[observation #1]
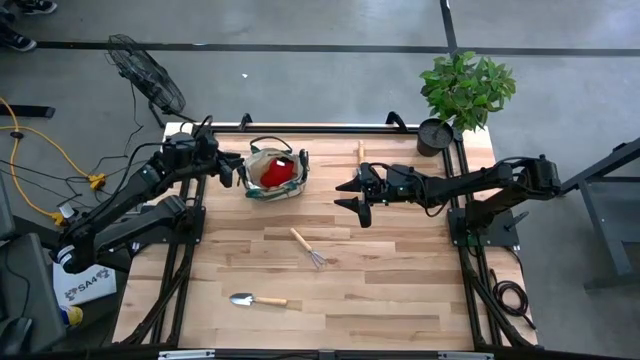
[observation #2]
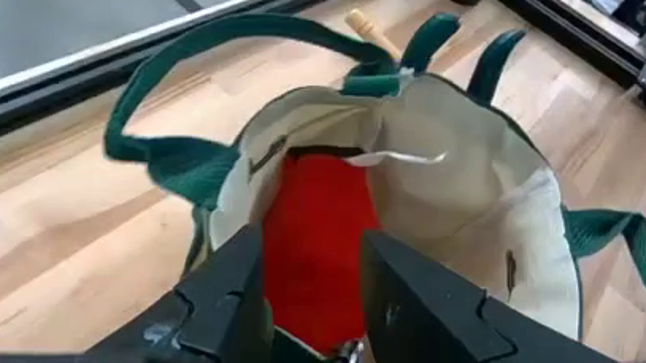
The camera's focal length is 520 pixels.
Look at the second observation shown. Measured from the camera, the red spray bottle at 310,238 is 23 centimetres away.
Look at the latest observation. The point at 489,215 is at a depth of 26 centimetres.
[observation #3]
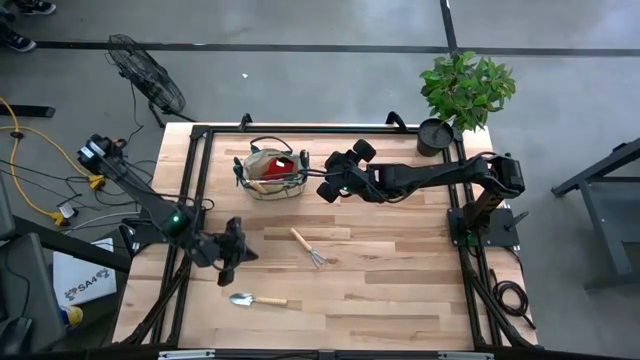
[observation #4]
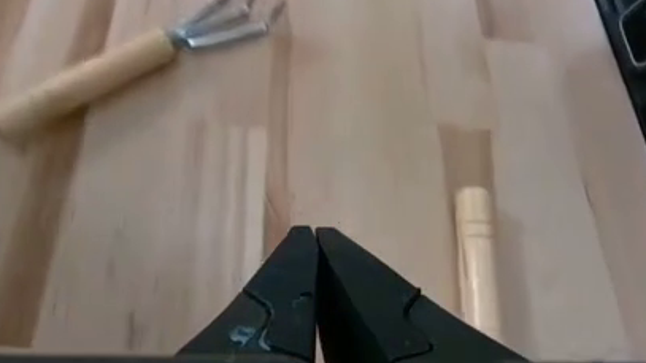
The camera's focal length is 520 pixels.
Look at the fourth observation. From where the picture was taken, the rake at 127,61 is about 24 centimetres away.
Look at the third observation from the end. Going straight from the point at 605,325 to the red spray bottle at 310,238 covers 29 centimetres.
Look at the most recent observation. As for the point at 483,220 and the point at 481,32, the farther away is the point at 481,32.
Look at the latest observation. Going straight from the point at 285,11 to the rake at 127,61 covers 11 centimetres.
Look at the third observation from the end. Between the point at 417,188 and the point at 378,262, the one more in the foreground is the point at 378,262.
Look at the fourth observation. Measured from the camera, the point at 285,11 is 30 centimetres away.
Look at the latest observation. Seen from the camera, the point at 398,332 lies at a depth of 7 centimetres.
